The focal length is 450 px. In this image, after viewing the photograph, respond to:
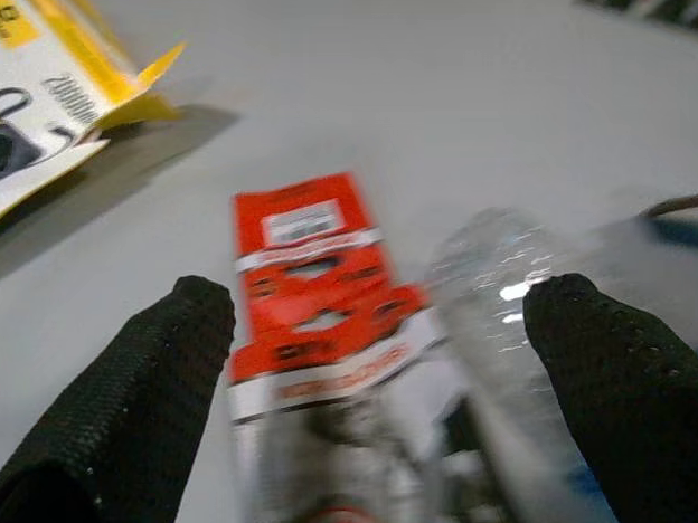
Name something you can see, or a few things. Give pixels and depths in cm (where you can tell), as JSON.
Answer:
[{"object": "red wrapper", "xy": [307, 273], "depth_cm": 16.4}, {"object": "bottle", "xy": [510, 284]}]

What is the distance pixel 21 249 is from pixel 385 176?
0.15m

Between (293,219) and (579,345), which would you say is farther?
(293,219)

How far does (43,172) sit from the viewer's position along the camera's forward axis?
0.16m

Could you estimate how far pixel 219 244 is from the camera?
0.574ft

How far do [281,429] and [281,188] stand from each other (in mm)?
108

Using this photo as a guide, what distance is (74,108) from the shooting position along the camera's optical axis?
0.18 m

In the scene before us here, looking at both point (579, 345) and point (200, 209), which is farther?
point (200, 209)

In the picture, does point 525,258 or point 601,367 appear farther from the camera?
point 525,258

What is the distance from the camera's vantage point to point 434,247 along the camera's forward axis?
184 mm

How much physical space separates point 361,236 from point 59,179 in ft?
0.43

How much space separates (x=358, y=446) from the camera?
4.99 inches

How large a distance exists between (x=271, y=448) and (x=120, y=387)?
0.07 meters

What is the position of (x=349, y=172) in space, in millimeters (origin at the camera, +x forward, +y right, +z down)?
(213, 0, -42)

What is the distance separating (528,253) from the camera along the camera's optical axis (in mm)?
186

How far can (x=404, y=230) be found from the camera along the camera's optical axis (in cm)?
18.9

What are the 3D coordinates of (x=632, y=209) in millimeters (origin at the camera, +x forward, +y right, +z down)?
(216, 138, -25)

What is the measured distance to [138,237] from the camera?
17.3 cm
